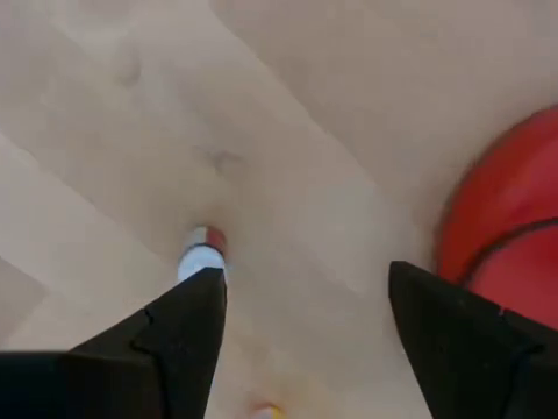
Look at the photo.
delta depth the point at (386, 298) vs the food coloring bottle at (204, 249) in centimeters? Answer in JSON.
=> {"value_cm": 3.8}
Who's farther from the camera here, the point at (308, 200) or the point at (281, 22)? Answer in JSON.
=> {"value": "point at (308, 200)"}
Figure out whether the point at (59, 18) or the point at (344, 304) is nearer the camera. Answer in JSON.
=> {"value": "point at (59, 18)"}
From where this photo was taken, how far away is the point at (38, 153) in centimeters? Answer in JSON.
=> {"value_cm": 14.5}
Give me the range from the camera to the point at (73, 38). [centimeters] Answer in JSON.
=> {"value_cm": 13.5}
